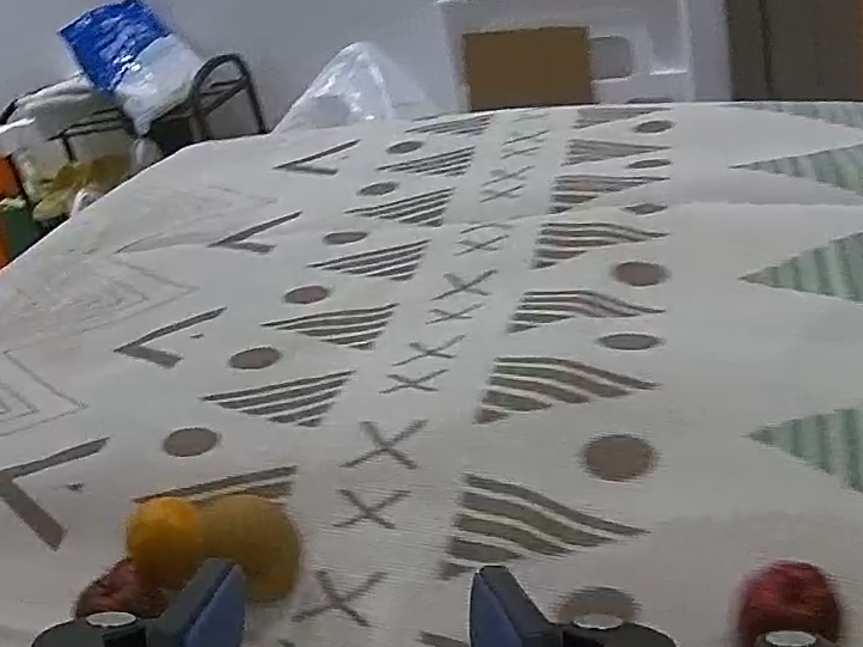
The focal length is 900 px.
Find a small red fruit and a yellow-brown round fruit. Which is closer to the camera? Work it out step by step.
Small red fruit: pixel (790, 594), depth ≈ 15.9 cm
Yellow-brown round fruit: pixel (245, 530), depth ≈ 21.5 cm
Compare the depths: 15.9 < 21.5
Closer to the camera: small red fruit
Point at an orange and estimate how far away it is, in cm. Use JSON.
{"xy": [165, 530], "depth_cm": 22.0}
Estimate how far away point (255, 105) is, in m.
1.904
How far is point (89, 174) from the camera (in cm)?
205.9
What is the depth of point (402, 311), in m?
0.317
